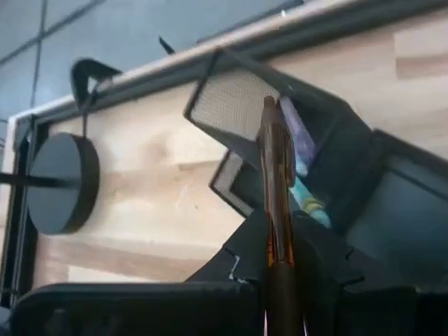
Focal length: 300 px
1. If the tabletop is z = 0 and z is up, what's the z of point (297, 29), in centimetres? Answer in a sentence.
Its height is 1.5 cm.
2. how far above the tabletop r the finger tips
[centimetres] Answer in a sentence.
The drop is 14.7 cm.
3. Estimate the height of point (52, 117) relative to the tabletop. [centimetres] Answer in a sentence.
Its height is 2.1 cm.
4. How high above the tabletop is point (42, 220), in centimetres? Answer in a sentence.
Its height is 2.8 cm.
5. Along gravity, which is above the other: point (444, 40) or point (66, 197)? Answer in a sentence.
Point (66, 197) is higher.
